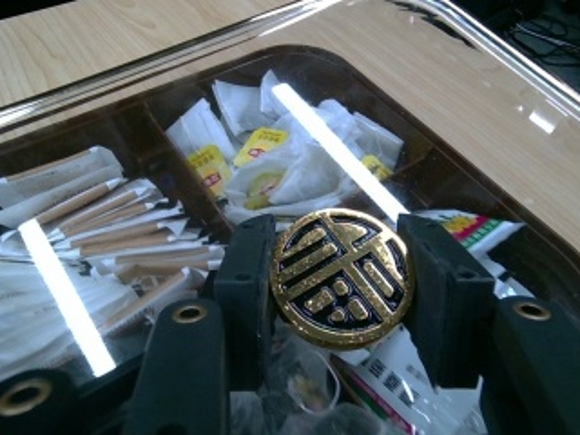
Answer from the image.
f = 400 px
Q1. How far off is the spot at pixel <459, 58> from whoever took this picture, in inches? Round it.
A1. 15 inches

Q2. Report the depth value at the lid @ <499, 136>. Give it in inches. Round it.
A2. 13 inches

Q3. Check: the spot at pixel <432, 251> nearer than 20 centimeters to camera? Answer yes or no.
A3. yes

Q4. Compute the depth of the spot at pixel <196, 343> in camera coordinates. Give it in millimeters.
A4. 61 millimeters

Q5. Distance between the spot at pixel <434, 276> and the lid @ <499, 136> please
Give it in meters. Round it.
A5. 0.29 meters

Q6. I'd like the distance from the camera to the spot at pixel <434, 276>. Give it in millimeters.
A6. 79 millimeters

